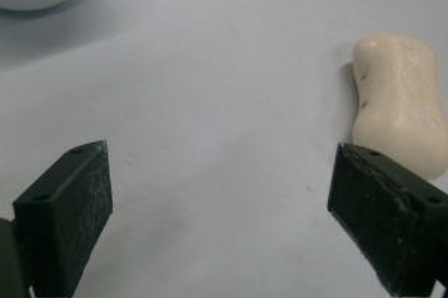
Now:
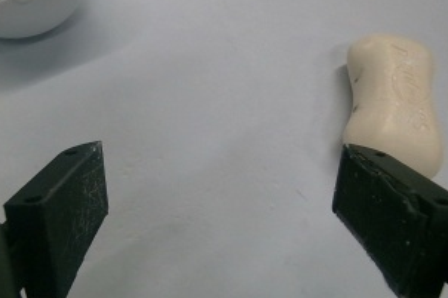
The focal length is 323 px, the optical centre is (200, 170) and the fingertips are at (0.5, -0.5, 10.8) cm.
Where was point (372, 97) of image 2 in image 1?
[382, 93]
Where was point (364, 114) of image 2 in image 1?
[375, 110]
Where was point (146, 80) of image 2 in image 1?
[150, 67]
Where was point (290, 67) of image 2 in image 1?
[295, 62]
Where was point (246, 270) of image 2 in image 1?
[256, 268]
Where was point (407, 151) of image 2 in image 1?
[418, 147]
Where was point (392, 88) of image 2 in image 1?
[402, 84]
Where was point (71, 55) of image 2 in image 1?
[74, 35]
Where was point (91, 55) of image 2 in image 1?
[94, 36]
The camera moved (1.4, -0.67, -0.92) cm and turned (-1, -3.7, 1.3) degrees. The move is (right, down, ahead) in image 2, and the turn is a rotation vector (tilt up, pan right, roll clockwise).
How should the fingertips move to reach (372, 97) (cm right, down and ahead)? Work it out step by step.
Match in image 1: (382, 93)
Lens distortion: small
Without the rotation = (382, 93) rotated by (1, 3.7, -1.3) degrees = (410, 79)
Shift in x = 410 − 372 = 38 px
Pixels from centre = 410 − 200 = 210 px
Depth = (focal length × move right − pixels from centre × move ahead) ÷ shift = (323 × 1.4 − 210 × (-0.92)) ÷ 38 = (452.2 − (-193.2)) ÷ 38 = 645.4 ÷ 38 = 17.0 cm
Right of the camera = (x − centre x) × depth ÷ focal length = (372 − 200) × 17.0 ÷ 323 = 9.1 cm
Down from the camera = (y − centre y) × depth ÷ focal length = (97 − 170) × 17.0 ÷ 323 = -3.8 cm
Offset = (right, down, depth) − fingertips = (9.1, -3.8, 17.0) − (0.5, -0.5, 10.8) = (8.6, -3.3, 6.2) cm
Between the fingers? no
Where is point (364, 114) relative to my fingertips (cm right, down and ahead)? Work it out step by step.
Match in image 1: (375, 110)
Lens distortion: small
Without the rotation = (375, 110) rotated by (1, 3.7, -1.3) degrees = (402, 97)
Shift in x = 402 − 364 = 38 px
Pixels from centre = 402 − 200 = 202 px
Depth = (focal length × move right − pixels from centre × move ahead) ÷ shift = (323 × 1.4 − 202 × (-0.92)) ÷ 38 = (452.2 − (-185.84)) ÷ 38 = 638.04 ÷ 38 = 16.8 cm
Right of the camera = (x − centre x) × depth ÷ focal length = (364 − 200) × 16.8 ÷ 323 = 8.5 cm
Down from the camera = (y − centre y) × depth ÷ focal length = (114 − 170) × 16.8 ÷ 323 = -2.9 cm
Offset = (right, down, depth) − fingertips = (8.5, -2.9, 16.8) − (0.5, -0.5, 10.8) = (8.0, -2.4, 6.0) cm
Between the fingers? no
